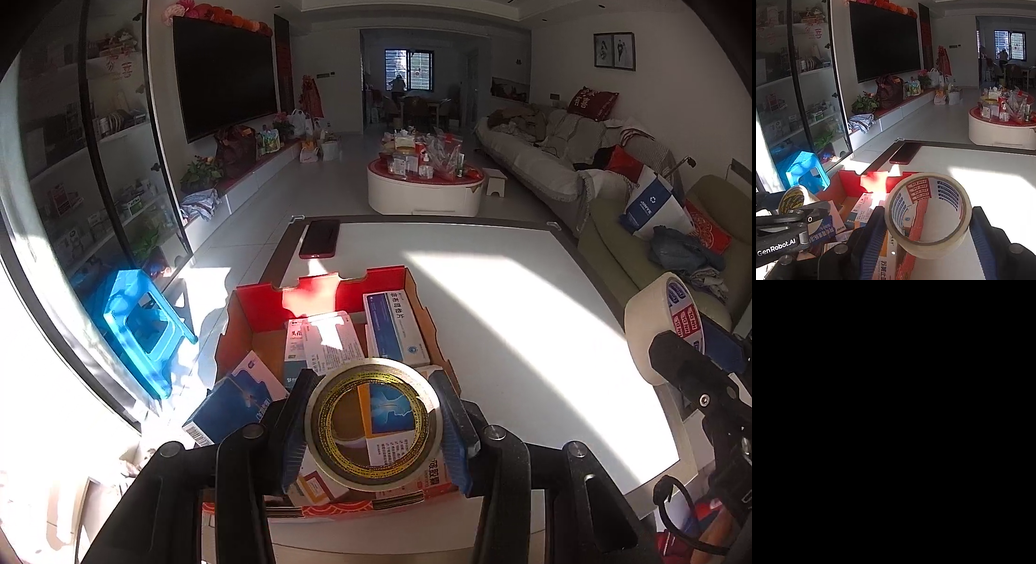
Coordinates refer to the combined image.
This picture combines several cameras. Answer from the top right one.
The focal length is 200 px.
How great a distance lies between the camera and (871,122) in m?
2.188

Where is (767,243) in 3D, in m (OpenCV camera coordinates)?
(-0.092, 0.066, 0.099)

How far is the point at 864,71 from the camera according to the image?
238.8 centimetres

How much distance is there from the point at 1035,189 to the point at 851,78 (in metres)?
2.192

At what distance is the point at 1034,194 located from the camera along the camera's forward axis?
41.9 centimetres

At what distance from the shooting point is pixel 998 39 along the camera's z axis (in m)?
4.669

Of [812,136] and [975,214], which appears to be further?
[812,136]

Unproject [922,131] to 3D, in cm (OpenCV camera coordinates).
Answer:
(33.6, -10.2, 242.8)

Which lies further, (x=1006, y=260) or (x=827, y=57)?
(x=827, y=57)

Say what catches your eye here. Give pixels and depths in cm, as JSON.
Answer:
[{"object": "beige roll", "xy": [929, 215], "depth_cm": 44.0}]

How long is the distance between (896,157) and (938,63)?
3960 mm

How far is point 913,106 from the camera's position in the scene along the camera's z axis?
125.18 inches

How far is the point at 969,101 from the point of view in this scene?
367.7 centimetres

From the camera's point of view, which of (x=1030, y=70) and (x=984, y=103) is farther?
(x=1030, y=70)

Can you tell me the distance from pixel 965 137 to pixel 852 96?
1410 millimetres

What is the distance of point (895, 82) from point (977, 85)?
10.177 ft

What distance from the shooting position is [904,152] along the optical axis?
2.469ft

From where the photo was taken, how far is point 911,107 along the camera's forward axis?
10.293 feet
